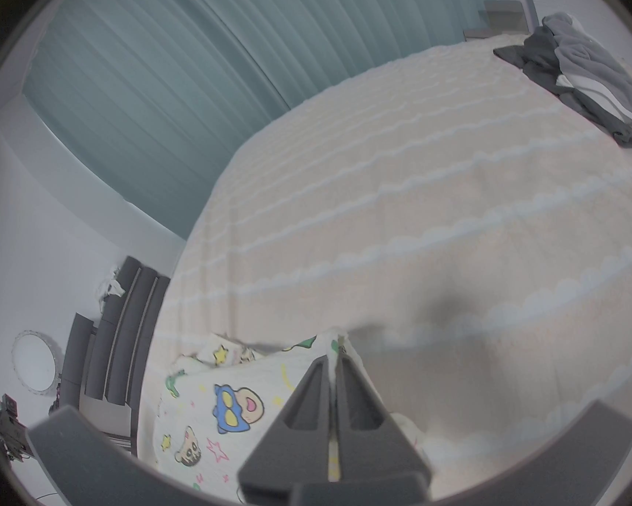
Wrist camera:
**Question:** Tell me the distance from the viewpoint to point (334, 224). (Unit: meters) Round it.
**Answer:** 0.22

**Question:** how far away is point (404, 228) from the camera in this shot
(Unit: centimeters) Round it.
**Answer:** 17

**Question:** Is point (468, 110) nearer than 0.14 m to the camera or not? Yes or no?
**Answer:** No.

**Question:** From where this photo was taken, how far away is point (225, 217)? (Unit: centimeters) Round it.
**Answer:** 44

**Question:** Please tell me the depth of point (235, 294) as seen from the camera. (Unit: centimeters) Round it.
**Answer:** 25

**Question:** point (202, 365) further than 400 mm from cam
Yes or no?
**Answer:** No.

